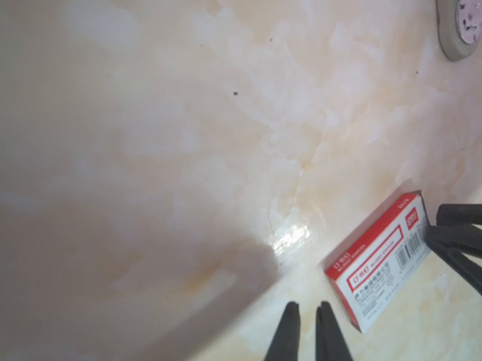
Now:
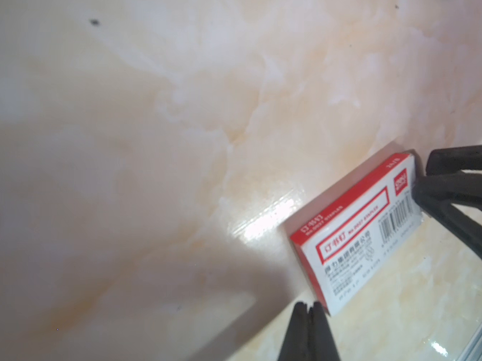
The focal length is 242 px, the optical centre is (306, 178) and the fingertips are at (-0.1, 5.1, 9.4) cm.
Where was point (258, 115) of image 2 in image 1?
[320, 150]
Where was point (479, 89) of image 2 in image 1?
out of view
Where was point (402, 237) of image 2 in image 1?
[417, 263]
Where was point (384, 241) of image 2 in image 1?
[401, 268]
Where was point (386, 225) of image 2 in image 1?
[402, 254]
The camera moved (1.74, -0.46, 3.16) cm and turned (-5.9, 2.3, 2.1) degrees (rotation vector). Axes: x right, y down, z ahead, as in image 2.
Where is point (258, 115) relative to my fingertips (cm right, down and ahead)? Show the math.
In image 1: (320, 150)
Lens distortion: small
Corrected for the turn = (320, 150) rotated by (5.9, -2.3, -2.1) degrees = (309, 124)
Parallax in x = 309 - 258 = 51 px
Pixels from centre = 309 - 306 = 3 px
Depth = (focal length * move right - pixels from centre * move ahead) / parallax = (242 * 1.74 - 3 * 3.16) / 51 = (421.08 - 9.48) / 51 = 411.6 / 51 = 8.1 cm
Right of the camera: about -1.6 cm
Down from the camera: about -1.9 cm
From the fingertips = (right, down, depth) - fingertips = (-1.6, -1.9, 8.1) - (-0.1, 5.1, 9.4) = (-1.5, -7.0, -1.3) cm
Would the fingertips close on that exact spot? no
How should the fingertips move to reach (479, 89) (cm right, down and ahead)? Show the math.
In image 1: out of view, so can't triangulate
Estimated depth: about 16.1 cm
Right of the camera: about 11.5 cm
Down from the camera: about -5.5 cm
From the fingertips = (right, down, depth) - fingertips = (11.5, -5.5, 16.1) - (-0.1, 5.1, 9.4) = (11.6, -10.6, 6.7) cm
Would the fingertips close on that exact spot? no
